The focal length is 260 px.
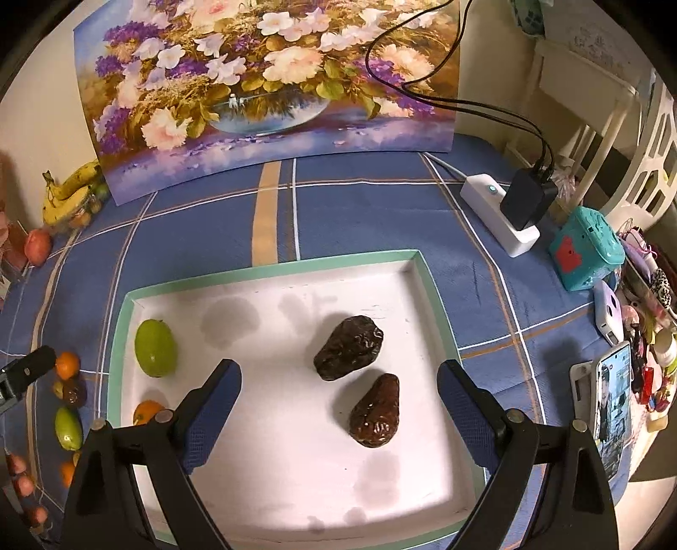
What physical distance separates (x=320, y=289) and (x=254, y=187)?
0.177 m

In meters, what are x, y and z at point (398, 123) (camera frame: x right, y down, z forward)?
(0.090, -0.244, 0.315)

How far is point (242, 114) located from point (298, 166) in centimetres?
11.4

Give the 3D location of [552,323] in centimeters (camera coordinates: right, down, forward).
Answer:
(23.1, 3.6, 20.7)

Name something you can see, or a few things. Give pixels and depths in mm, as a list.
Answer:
- green pear-shaped fruit (155, 348): 170 mm

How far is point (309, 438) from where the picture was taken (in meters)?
0.169

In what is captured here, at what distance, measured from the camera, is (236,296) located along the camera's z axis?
228 mm

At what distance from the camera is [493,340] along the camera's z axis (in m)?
0.204

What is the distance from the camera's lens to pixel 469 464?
5.64 inches

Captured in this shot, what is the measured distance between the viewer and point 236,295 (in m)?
0.229

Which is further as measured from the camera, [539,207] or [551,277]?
[551,277]

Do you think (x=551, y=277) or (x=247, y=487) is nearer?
(x=247, y=487)

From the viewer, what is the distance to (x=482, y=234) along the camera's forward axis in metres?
0.268

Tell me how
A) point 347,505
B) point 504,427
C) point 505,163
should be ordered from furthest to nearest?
point 505,163
point 347,505
point 504,427

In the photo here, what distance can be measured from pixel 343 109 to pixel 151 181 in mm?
318

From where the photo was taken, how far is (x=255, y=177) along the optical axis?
1.052 feet

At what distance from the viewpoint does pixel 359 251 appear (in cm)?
24.8

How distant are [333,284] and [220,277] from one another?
0.102m
